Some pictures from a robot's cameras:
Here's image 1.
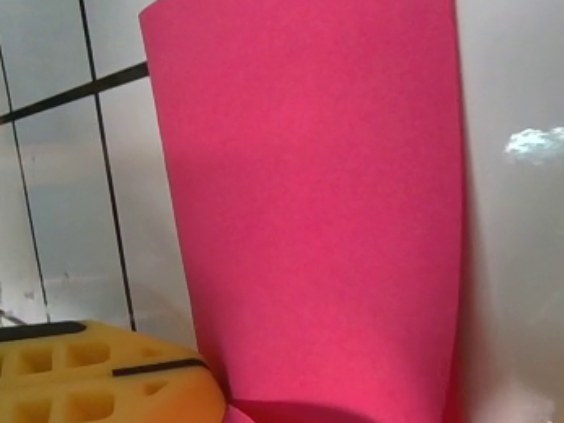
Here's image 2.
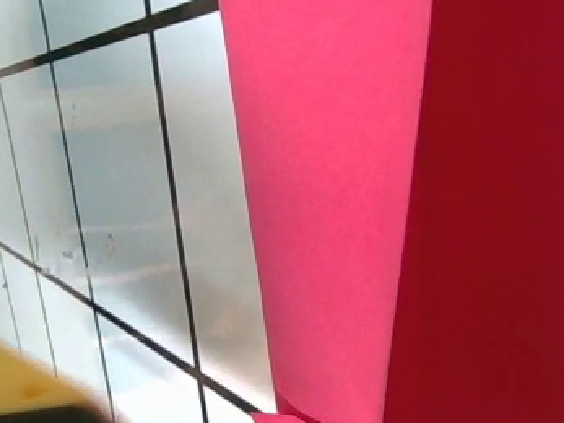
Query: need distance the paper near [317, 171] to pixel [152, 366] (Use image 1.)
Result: Just about 7.0 centimetres.
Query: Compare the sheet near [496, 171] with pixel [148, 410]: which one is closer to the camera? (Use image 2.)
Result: The sheet near [496, 171] is nearer.
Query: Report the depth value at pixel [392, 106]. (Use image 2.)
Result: Estimated at 9.8 centimetres.
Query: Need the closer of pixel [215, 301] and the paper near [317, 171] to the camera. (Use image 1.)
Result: It looks like the paper near [317, 171] is nearer.
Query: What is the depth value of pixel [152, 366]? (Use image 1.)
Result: 16.1 centimetres.
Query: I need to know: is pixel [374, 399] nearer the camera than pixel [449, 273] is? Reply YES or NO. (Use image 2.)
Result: NO
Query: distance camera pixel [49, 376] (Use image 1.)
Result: Depth: 15.8 centimetres.
